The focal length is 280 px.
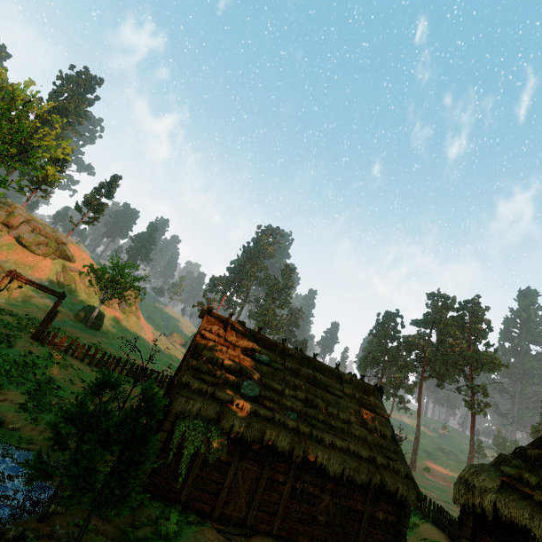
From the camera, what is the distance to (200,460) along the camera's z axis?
36.2ft

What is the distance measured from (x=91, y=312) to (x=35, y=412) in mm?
27779

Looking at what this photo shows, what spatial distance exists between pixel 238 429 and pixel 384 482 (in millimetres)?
7131

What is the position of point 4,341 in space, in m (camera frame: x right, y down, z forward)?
(-16.23, 4.32, 16.96)

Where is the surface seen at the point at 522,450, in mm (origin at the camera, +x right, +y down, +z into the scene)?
(9233, 6622, 10500)

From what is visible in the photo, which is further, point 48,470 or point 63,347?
point 63,347

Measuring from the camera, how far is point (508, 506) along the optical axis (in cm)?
895

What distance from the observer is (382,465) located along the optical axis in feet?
44.7

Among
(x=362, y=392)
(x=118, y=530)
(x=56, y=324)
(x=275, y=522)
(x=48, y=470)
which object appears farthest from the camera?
(x=56, y=324)

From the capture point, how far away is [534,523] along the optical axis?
8.31 m

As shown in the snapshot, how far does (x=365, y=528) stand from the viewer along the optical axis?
12.3 metres

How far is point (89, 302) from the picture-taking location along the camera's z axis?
4680 centimetres

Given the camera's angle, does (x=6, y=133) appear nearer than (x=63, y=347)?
Yes

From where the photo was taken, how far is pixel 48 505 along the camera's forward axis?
22.5ft

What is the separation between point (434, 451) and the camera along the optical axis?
73232 millimetres

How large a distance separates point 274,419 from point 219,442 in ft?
8.27

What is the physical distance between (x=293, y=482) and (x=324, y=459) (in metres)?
1.62

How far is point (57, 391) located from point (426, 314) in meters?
68.4

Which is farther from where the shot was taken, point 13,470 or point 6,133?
point 6,133

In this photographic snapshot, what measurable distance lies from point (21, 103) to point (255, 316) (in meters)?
57.4

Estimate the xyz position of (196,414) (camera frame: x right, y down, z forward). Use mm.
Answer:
(-3046, 5899, 11445)

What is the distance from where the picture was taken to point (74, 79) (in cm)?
6852

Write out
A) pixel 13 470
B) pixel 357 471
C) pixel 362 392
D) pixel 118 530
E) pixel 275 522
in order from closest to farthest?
pixel 118 530 → pixel 13 470 → pixel 275 522 → pixel 357 471 → pixel 362 392
